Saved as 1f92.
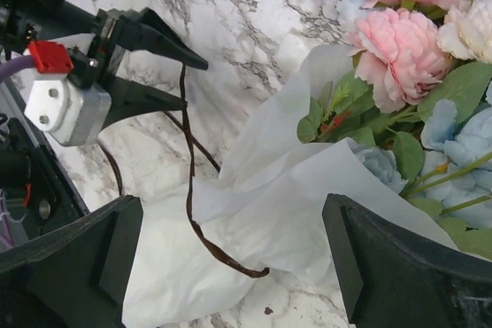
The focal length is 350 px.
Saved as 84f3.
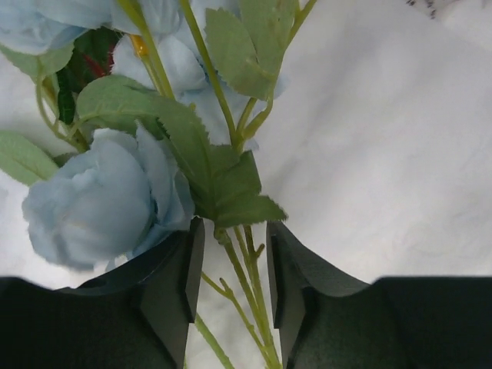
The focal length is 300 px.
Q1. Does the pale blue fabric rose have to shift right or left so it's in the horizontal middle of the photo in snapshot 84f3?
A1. right

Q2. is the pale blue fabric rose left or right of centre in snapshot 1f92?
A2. right

